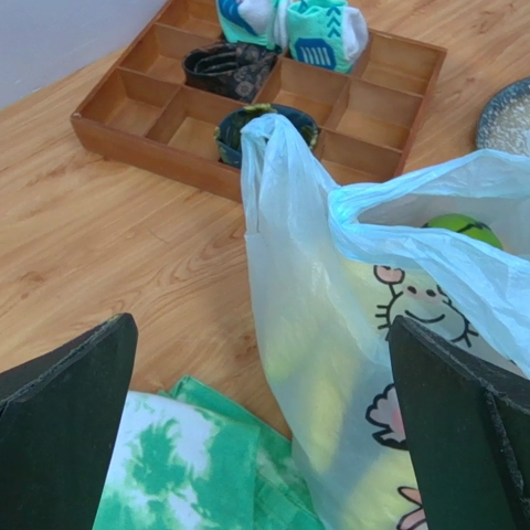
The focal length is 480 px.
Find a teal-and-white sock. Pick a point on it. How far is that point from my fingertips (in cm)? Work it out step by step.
Where the fingertips would meet: at (261, 328), depth ≈ 14.9 cm
Teal-and-white sock: at (327, 28), depth ≈ 49.4 cm
Ahead = object depth - fingertip depth = 49.4 - 14.9 = 34.5 cm
Right of the fingertips ≈ 6.6 cm
Down from the fingertips ≈ -27.0 cm
Total distance = sqrt(ahead^2 + right^2 + down^2) = sqrt(34.5^2 + 6.6^2 + (-27.0)^2) = 44.3 cm
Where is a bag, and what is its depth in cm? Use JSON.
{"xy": [527, 303], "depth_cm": 23.8}
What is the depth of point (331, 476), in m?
0.317
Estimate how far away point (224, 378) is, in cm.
42.0
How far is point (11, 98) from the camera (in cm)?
58.4
